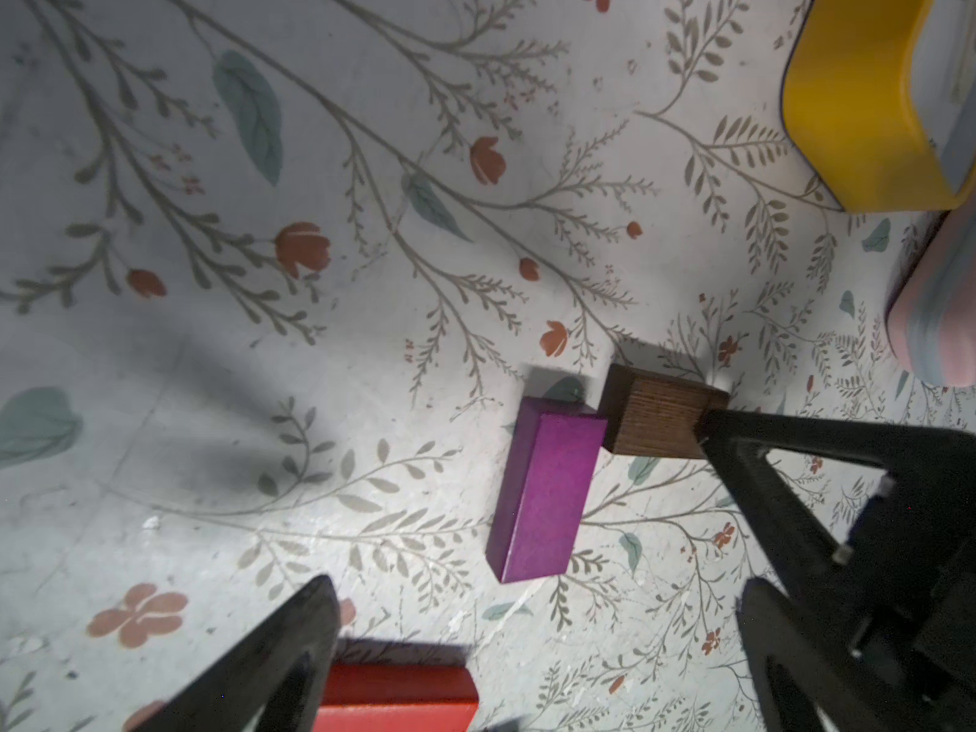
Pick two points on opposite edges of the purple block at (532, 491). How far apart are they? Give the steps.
Actual span ≈ 3.0 cm
Opposite edges: (502, 484), (584, 503)
Span in pixels = √((584 − 502)² + (503 − 484)²) = 84 px
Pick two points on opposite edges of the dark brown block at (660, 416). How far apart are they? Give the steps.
Actual span ≈ 3.0 cm
Opposite edges: (652, 456), (669, 376)
Span in pixels = √((669 − 652)² + (456 − 376)²) = 82 px
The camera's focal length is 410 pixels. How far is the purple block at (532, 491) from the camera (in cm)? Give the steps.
Depth = focal length × actual span ÷ span in pixels = 410 × 3.0 ÷ 84 = 14.6 cm
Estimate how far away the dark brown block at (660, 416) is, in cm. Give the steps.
Depth = focal length × actual span ÷ span in pixels = 410 × 3.0 ÷ 82 = 15.0 cm
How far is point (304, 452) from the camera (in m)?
0.110
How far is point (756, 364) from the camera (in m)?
0.207
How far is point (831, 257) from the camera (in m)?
0.216
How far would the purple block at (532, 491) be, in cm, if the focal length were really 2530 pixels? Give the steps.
Depth = focal length × actual span ÷ span in pixels = 2530 × 3.0 ÷ 84 = 90.4 cm
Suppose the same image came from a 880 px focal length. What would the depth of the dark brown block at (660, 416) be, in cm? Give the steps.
Depth = focal length × actual span ÷ span in pixels = 880 × 3.0 ÷ 82 = 32.2 cm
